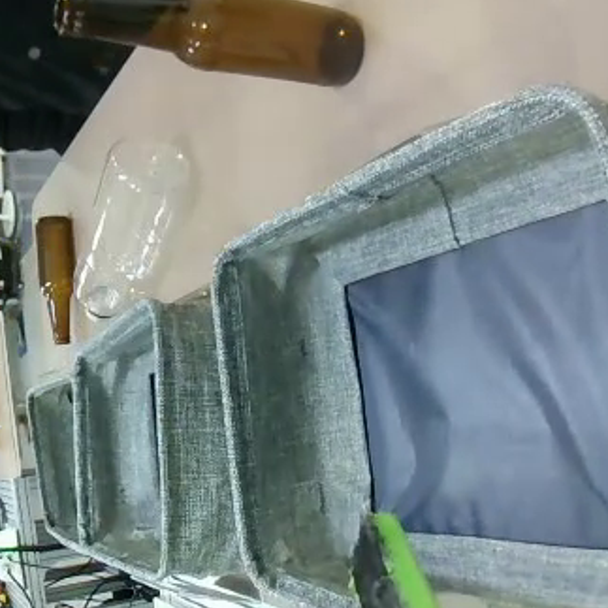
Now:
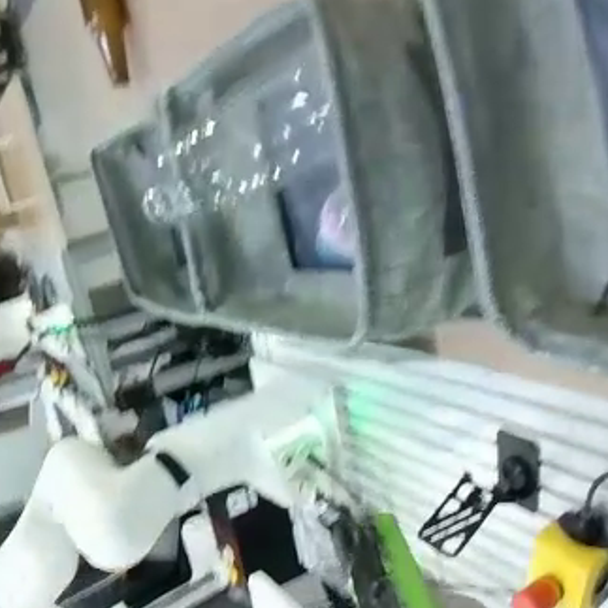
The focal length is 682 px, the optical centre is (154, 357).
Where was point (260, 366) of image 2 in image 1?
[161, 605]
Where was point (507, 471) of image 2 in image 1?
out of view
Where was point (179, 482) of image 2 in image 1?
out of view
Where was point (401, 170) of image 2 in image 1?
[209, 446]
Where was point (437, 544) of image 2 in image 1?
out of view
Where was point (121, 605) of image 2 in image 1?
out of view
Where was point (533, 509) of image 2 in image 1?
out of view
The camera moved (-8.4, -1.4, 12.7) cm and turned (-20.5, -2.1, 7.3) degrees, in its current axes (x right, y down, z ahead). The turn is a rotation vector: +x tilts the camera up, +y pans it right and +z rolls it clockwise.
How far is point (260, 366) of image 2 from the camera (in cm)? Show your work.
In image 1: (161, 605)
Lens distortion: too large to triangulate
Depth by eye ~ 109.1 cm
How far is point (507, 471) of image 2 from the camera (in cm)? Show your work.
In image 1: out of view, so can't triangulate
Depth by eye ~ 62.3 cm
